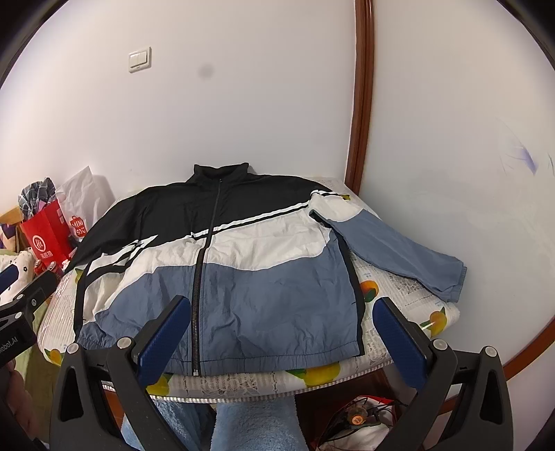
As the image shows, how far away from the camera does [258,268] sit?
0.429m

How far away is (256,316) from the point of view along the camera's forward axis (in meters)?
0.318

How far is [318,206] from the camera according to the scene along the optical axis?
612 mm

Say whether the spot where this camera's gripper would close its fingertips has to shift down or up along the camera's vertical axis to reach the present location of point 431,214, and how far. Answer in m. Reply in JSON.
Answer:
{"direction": "up", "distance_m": 0.098}

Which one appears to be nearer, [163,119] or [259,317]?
[259,317]

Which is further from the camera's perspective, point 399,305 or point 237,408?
point 399,305

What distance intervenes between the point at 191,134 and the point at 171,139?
0.267 ft

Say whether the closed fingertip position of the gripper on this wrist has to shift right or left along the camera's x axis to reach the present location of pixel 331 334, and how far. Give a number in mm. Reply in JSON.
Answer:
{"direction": "right", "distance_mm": 75}

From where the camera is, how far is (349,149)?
2.759 feet

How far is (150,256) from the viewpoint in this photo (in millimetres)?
385

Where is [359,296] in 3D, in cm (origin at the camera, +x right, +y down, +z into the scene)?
(13.4, 10.6, 34.8)

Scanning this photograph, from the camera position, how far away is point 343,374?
0.270 meters

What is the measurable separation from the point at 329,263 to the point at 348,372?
222 millimetres

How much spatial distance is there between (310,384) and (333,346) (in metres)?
0.070

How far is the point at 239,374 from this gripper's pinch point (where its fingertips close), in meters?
0.217

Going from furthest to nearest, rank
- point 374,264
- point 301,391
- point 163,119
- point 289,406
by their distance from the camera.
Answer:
point 163,119
point 374,264
point 289,406
point 301,391

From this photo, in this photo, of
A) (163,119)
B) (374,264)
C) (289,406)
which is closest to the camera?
(289,406)

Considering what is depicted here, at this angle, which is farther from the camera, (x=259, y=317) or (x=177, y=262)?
(x=177, y=262)

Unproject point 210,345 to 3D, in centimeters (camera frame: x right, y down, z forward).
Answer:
(-10.8, 16.4, 27.5)

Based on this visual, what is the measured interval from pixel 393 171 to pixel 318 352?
641 mm

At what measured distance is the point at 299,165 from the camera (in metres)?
0.852

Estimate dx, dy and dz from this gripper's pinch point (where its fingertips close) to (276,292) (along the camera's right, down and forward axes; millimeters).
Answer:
(-12, 63, 233)

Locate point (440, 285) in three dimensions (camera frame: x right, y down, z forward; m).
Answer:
(0.358, 0.115, 0.381)

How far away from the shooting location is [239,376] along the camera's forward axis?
0.254 metres

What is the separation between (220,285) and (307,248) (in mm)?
211

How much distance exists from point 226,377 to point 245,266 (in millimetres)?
226

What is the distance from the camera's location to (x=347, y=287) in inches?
14.57
